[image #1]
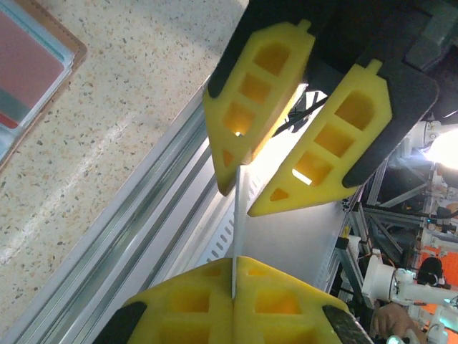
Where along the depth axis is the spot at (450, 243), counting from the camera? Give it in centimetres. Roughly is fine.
227 cm
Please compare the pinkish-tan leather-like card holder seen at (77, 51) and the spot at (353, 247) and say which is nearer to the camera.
The pinkish-tan leather-like card holder seen at (77, 51)
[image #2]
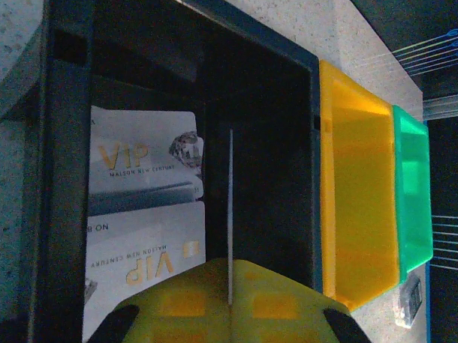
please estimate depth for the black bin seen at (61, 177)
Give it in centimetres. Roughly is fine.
6 cm
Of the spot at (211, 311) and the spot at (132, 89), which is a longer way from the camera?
The spot at (132, 89)
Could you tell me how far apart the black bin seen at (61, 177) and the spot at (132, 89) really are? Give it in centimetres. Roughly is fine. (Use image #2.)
10 cm
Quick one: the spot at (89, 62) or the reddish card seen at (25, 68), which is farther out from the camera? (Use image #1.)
The spot at (89, 62)
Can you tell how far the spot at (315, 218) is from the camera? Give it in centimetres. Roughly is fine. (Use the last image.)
14 cm
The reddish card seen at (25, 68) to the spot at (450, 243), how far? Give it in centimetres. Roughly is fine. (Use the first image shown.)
294 cm
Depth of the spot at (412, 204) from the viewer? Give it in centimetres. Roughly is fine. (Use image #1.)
284 cm
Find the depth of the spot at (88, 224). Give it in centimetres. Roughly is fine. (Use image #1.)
22 cm
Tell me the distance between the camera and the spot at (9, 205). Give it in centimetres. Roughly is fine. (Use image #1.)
18 cm
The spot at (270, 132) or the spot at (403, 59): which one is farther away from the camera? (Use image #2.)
The spot at (403, 59)
